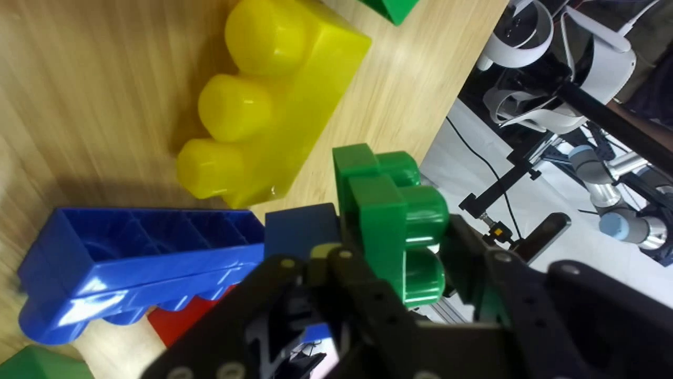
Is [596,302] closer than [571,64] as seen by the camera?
Yes

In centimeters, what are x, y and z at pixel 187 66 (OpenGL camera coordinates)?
(-5.7, 4.8, -14.7)

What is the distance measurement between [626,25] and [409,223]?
0.626 metres

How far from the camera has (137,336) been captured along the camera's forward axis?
10.76 inches

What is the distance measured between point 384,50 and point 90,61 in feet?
0.536

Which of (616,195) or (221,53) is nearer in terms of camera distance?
(221,53)

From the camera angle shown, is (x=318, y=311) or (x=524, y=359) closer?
(x=524, y=359)

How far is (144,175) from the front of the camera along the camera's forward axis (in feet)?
0.563

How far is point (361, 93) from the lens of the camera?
0.828 feet

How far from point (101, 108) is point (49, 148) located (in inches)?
0.85

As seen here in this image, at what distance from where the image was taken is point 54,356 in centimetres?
21.4

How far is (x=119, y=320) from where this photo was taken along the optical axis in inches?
7.39

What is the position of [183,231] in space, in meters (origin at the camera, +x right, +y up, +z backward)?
(-0.080, -0.021, -0.201)

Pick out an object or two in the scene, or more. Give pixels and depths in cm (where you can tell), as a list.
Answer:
- red plastic brick [186, 316]
- long hollow blue plastic brick [146, 279]: 17.3 cm
- yellow studded plastic brick [279, 106]: 15.0 cm

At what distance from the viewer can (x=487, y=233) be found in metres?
0.703

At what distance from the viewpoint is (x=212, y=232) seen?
22.2 centimetres

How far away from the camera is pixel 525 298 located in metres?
0.098

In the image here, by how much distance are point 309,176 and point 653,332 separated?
21.9 centimetres
